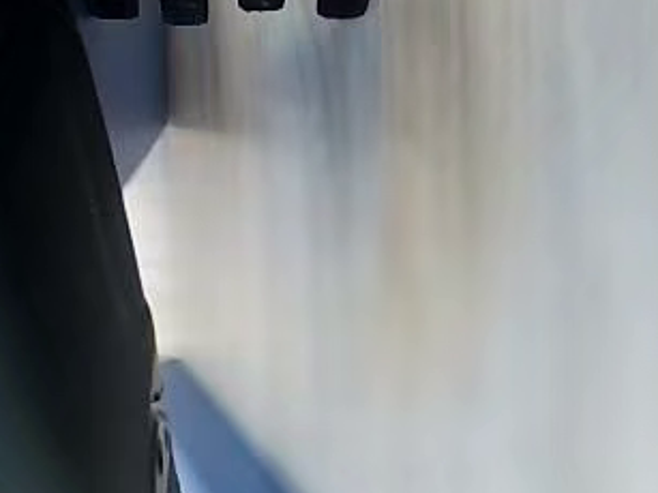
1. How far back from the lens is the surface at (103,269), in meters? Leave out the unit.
0.071
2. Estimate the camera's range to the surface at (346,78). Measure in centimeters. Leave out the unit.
23.0
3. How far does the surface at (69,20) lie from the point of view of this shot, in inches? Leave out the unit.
2.6
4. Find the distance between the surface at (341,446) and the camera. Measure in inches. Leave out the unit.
10.5
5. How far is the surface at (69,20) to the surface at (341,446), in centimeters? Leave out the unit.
22.8
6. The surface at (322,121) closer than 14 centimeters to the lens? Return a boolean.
False
